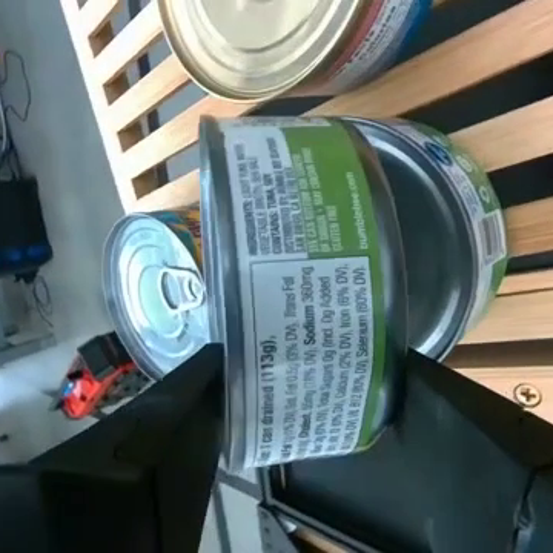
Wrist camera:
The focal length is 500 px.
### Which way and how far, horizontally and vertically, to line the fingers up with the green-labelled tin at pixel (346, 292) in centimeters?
0.5 cm right, 2.2 cm up.

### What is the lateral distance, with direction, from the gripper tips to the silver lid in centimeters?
5.9 cm left.

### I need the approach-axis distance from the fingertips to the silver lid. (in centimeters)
11.8 cm.

